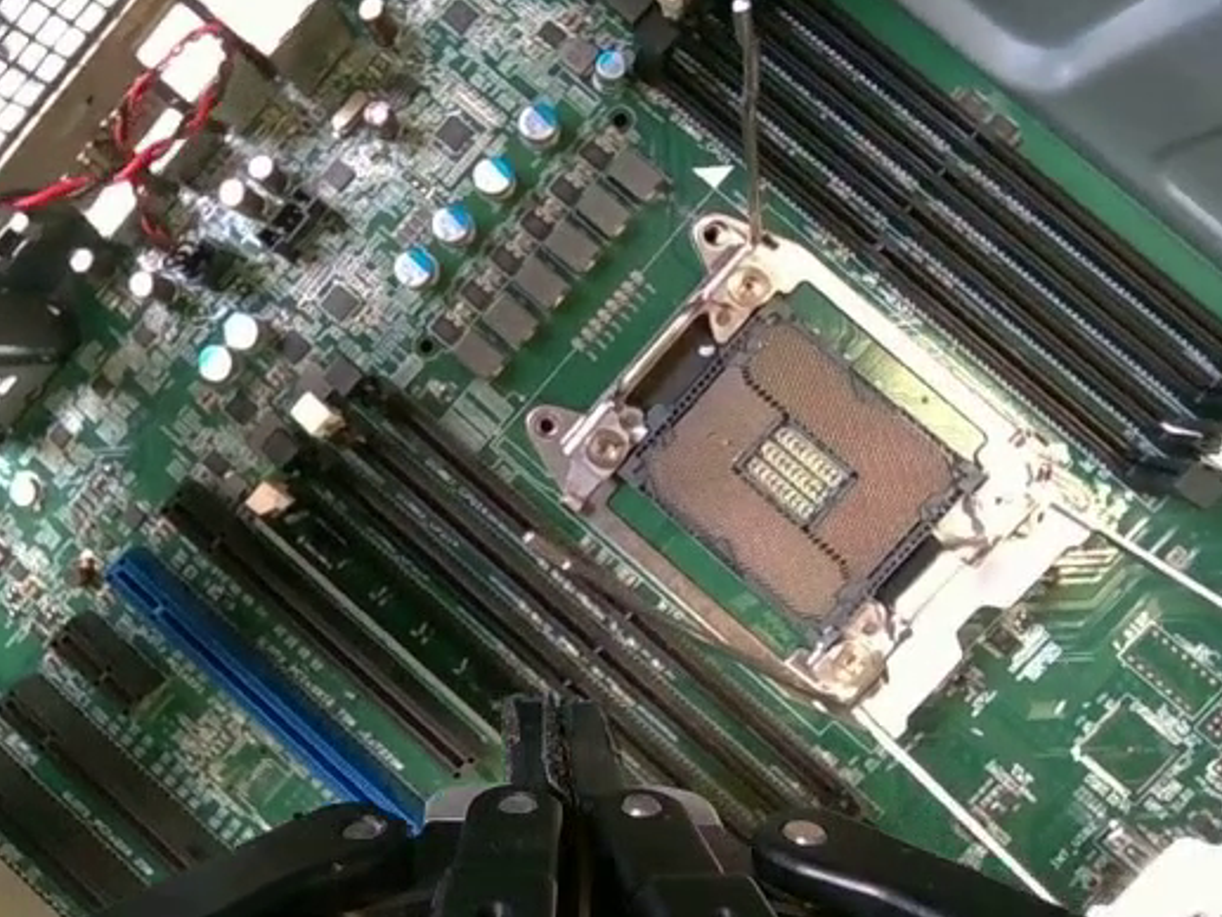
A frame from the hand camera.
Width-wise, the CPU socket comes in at 5.9 centimetres.
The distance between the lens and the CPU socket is 20.3 centimetres.
